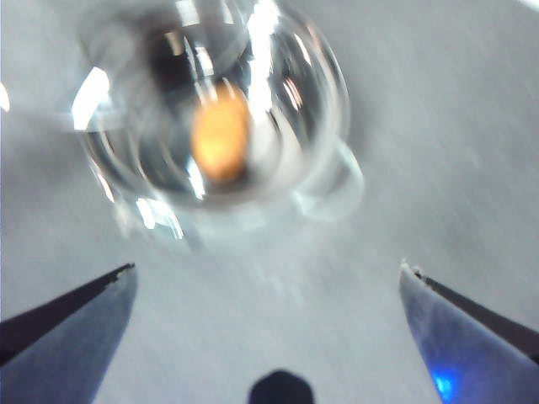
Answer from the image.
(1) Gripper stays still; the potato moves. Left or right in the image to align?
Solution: right
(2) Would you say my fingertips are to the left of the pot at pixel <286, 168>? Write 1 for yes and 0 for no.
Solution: 1
